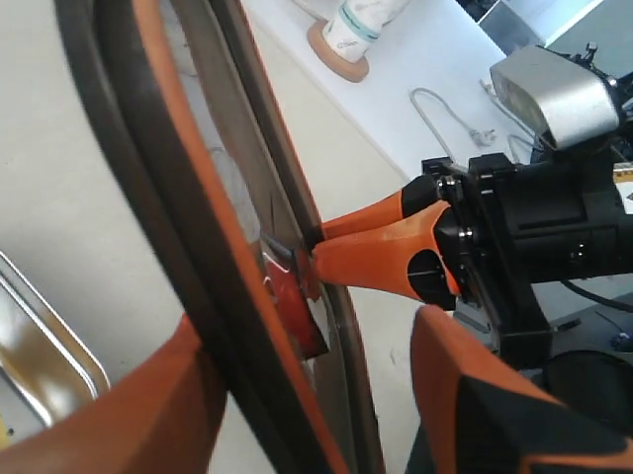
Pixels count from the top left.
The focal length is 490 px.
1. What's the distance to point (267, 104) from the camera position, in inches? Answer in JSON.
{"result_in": 8.7}
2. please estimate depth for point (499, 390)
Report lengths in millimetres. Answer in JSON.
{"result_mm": 79}
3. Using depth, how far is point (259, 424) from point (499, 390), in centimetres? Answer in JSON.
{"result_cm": 4.5}
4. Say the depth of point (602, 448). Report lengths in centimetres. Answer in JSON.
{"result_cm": 6.3}
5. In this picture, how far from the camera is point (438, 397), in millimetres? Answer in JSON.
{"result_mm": 99}
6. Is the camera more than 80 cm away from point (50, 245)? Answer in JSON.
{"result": false}
